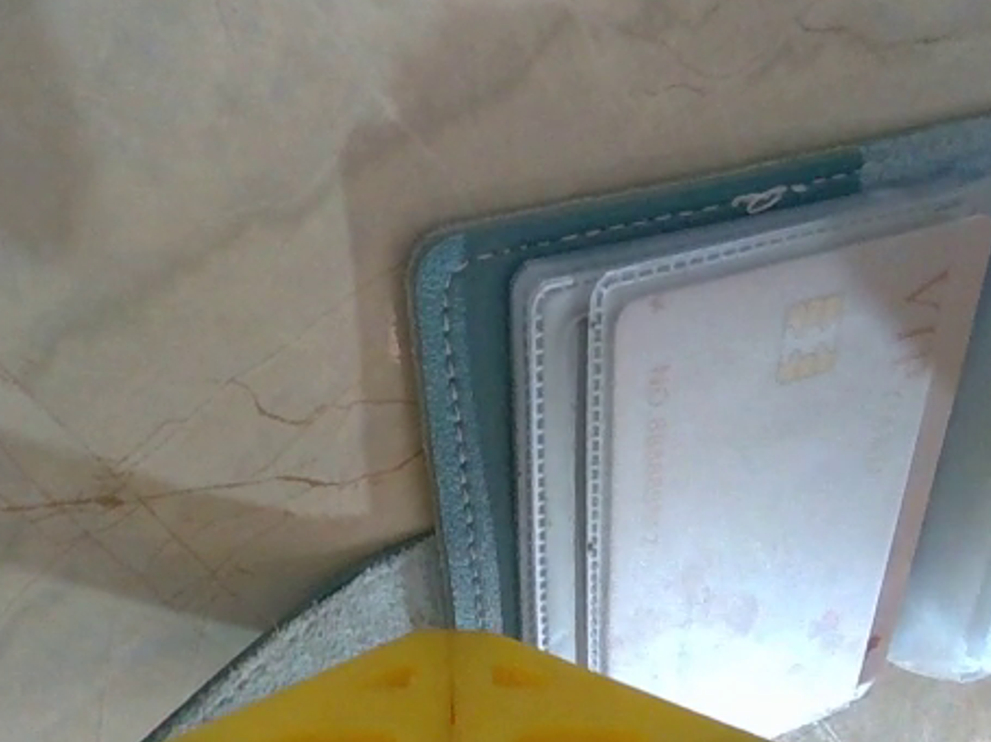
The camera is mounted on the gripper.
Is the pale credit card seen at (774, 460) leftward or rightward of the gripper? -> The answer is right.
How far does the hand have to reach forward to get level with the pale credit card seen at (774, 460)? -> Around 2.8 cm forward.
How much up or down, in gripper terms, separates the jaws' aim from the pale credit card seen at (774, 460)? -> Jog 1.0 cm up.
